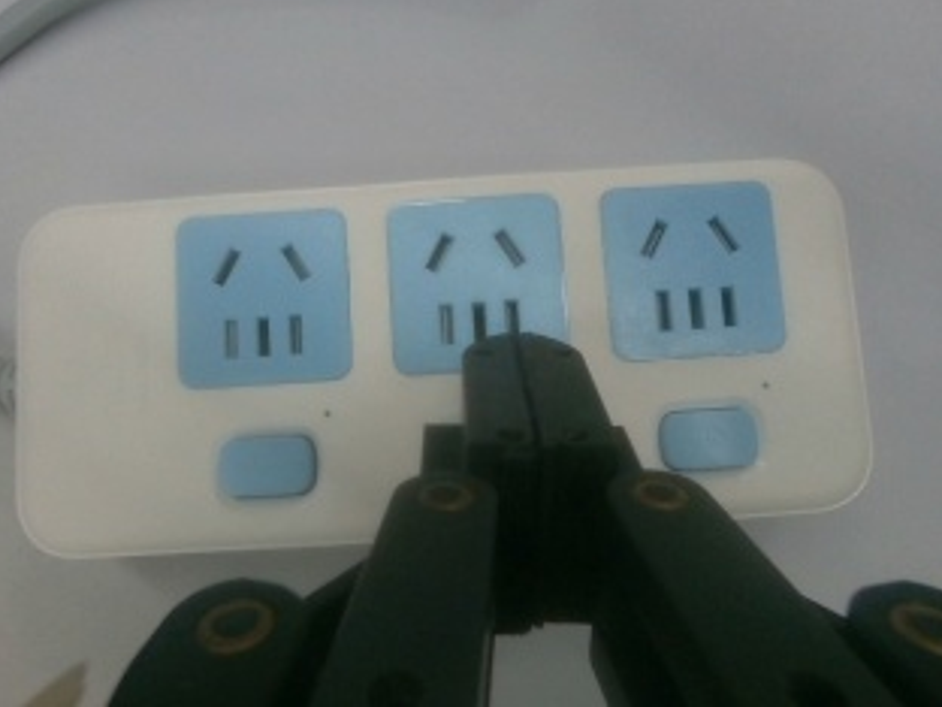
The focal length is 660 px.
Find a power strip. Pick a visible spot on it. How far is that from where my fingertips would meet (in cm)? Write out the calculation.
Where the fingertips would meet: at (509, 382), depth: about 11.2 cm
Power strip: at (249, 324), depth: about 12.8 cm
Forward = object depth - fingertip depth = 12.8 - 11.2 = 1.6 cm
Right of the fingertips: about -4.9 cm
Down from the fingertips: about -1.0 cm
Total distance = sqrt(forward^2 + right^2 + down^2) = sqrt(1.6^2 + (-4.9)^2 + (-1.0)^2) = 5.3 cm
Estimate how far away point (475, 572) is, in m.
0.06
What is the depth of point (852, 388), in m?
0.12
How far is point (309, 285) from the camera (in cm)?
12.8
